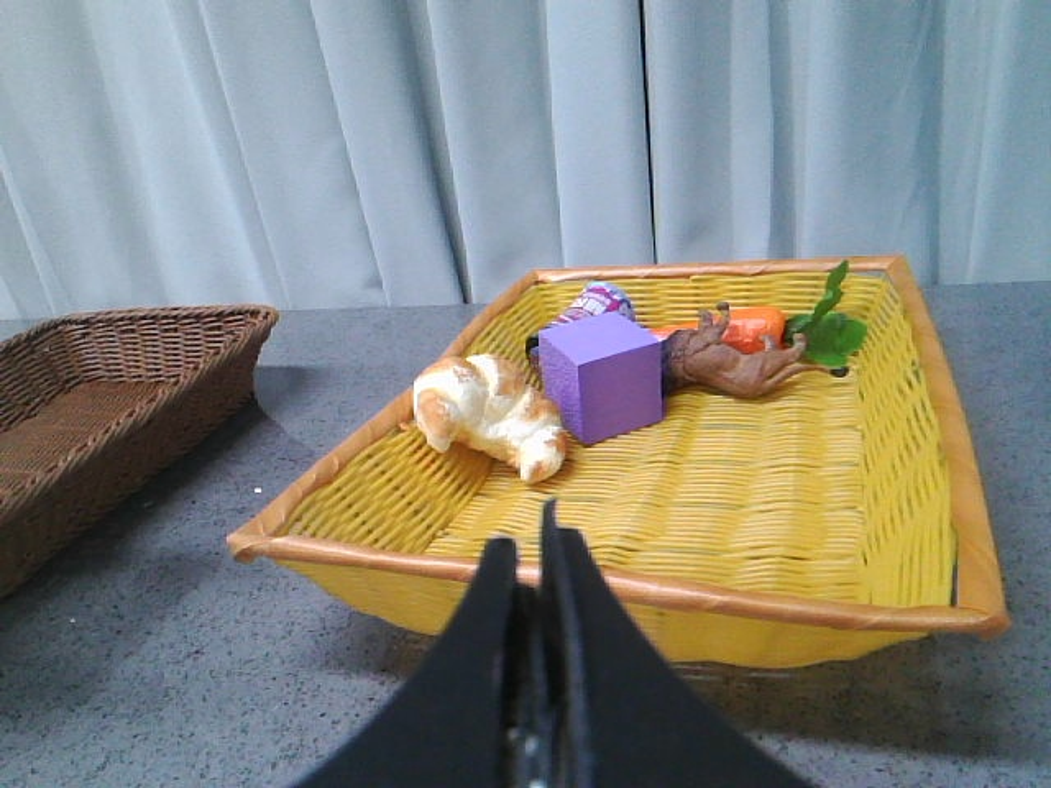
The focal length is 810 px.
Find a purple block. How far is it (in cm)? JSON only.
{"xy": [600, 361], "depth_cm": 48.8}
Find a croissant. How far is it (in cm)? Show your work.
Location: (477, 401)
Endpoints: (415, 385), (566, 438)
Apparent span = √((566 − 415)² + (438 − 385)²) = 160 px
Actual span ≈ 9.5 cm
Distance from the camera = focal length × actual span ÷ apparent span = 810 × 9.5 ÷ 160 = 48.1 cm
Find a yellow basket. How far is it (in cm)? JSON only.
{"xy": [800, 526], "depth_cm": 40.5}
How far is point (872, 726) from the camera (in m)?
0.31
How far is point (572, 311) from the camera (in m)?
0.58
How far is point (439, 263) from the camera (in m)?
0.80
